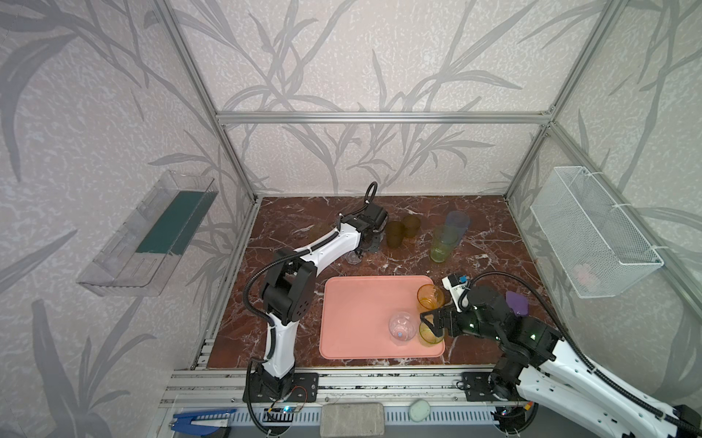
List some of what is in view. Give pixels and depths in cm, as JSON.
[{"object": "blue frosted plastic cup", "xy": [457, 223], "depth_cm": 100.7}, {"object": "pink plastic tray", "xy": [354, 324], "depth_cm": 85.6}, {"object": "tall green glass", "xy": [443, 240], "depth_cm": 94.0}, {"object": "pale green oval pad", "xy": [419, 410], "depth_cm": 69.8}, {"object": "grey foam block", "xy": [338, 419], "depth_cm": 67.9}]
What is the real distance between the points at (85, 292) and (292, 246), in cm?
58.6
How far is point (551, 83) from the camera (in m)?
0.899
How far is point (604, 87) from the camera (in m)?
0.783
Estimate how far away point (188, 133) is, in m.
0.855
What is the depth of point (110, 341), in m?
0.598
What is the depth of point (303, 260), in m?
0.539
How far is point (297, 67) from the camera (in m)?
0.858
